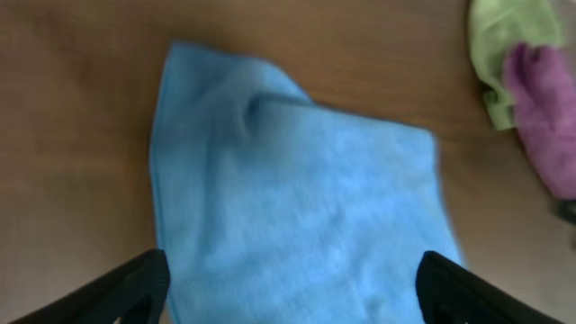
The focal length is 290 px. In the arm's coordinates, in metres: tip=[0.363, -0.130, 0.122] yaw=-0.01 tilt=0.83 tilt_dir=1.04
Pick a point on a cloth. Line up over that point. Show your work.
Cloth: pixel (299, 210)
Spot straight below the gripper: (200, 248)
Error right in the image ≈ 0.080 m
Error up in the image ≈ 0.030 m
Image right, in the arm's axes = (cos(yaw), sin(yaw)) = (cos(-0.01), sin(-0.01)) = (1.000, -0.010)
Image up, in the arm's axes = (-sin(yaw), cos(yaw)) = (0.010, 1.000)
Move = error right * image right + error up * image up = 0.080 * (1.000, -0.010) + 0.030 * (0.010, 1.000) = (0.080, 0.029) m
New position = tip + move = (0.363, -0.130) + (0.080, 0.029) = (0.443, -0.101) m
Distance to move = sqrt(0.080^2 + 0.029^2) = 0.085 m
Already lined up (within 0.02 m)? 0.085 >= 0.02, so no
